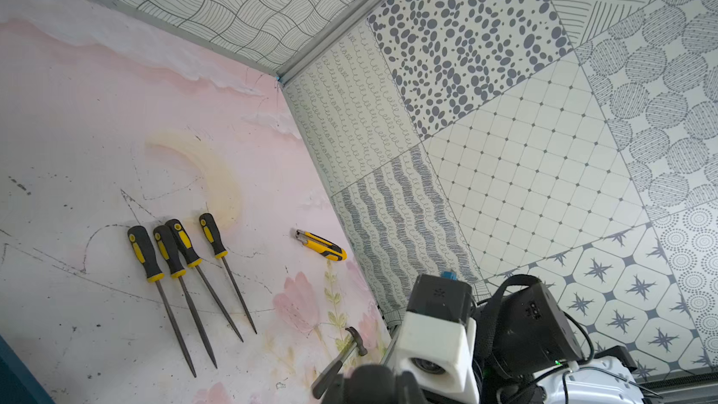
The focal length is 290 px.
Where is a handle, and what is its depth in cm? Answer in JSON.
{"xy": [136, 234], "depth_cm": 32.2}
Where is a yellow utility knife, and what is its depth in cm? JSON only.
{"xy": [327, 248], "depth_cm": 62.9}
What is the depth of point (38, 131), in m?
0.295
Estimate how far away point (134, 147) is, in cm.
37.3
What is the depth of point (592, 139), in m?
0.581
